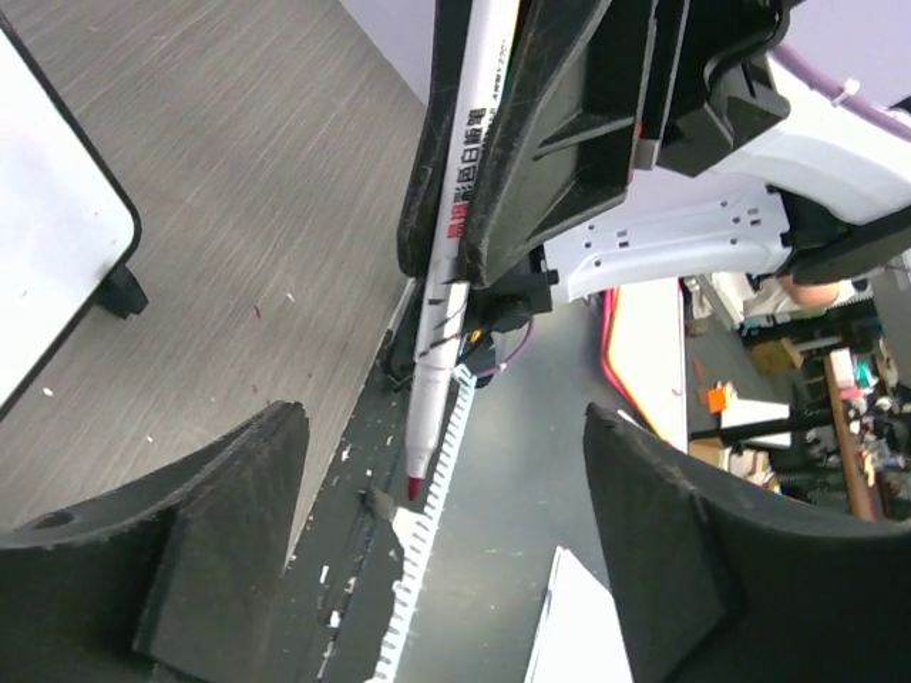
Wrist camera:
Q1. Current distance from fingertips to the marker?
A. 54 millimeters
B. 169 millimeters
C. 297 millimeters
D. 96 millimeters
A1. D

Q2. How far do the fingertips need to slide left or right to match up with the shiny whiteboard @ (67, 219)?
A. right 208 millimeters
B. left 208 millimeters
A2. B

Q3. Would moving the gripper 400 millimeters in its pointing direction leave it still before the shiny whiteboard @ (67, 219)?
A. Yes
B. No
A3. B

